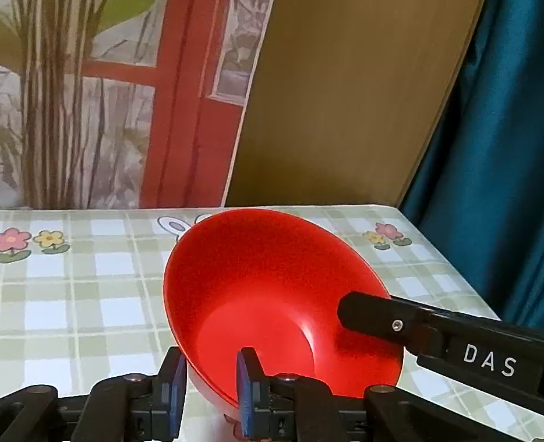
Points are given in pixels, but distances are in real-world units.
Distance (the spot at (112, 391), the spot at (284, 108)):
472 mm
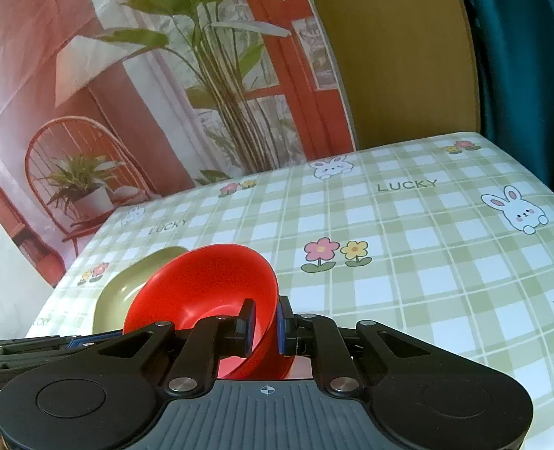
Distance (the spot at (477, 137), the spot at (328, 350)):
565 mm
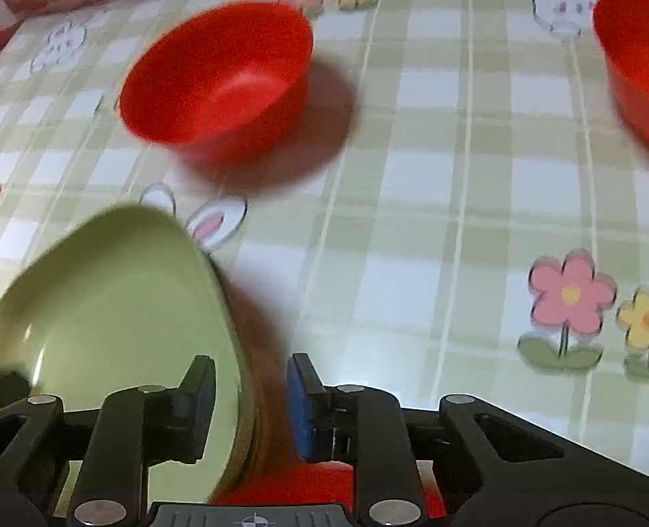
Distance (the spot at (516, 76), the spot at (435, 309)):
149 mm
